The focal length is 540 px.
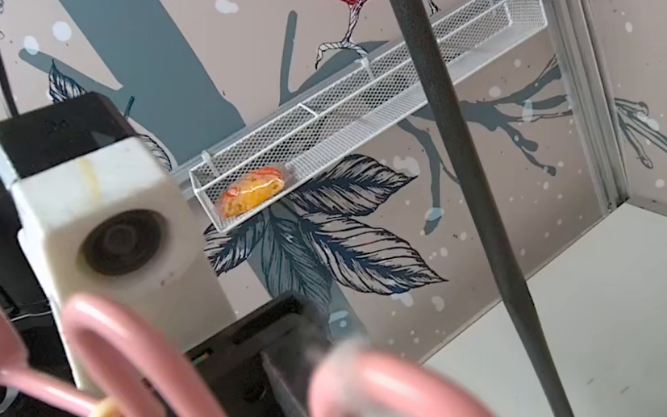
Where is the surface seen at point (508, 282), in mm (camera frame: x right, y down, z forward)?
(124, 49, 366)

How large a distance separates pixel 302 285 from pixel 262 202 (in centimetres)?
19.3

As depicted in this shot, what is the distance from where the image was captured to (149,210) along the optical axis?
0.459 feet

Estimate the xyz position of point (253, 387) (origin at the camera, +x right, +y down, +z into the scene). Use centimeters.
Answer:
(-2.5, 5.6, 18.5)

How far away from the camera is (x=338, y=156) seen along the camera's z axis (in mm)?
620

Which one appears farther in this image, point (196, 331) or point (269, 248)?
point (269, 248)

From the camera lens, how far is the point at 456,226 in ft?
2.62

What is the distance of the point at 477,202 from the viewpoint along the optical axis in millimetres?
340

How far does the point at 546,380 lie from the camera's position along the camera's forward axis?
40.2 cm

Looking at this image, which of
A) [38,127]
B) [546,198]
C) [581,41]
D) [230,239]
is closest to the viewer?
[38,127]

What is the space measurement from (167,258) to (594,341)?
1.996 feet

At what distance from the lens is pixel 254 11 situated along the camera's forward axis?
2.160ft

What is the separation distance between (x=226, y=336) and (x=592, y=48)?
29.59 inches

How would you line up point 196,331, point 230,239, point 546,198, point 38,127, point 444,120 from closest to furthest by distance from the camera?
point 38,127 < point 196,331 < point 444,120 < point 230,239 < point 546,198

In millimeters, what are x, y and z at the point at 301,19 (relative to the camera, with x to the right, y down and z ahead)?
(-33, -209, 674)

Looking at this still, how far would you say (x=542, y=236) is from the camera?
848mm

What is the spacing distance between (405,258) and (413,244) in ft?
0.07

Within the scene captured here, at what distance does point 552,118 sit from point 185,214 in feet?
2.53

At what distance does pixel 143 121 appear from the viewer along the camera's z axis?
0.65 m

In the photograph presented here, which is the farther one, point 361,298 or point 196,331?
point 361,298

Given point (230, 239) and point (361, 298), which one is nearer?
point (230, 239)

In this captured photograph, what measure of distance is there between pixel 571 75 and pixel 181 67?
544mm

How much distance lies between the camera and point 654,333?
57.9 cm
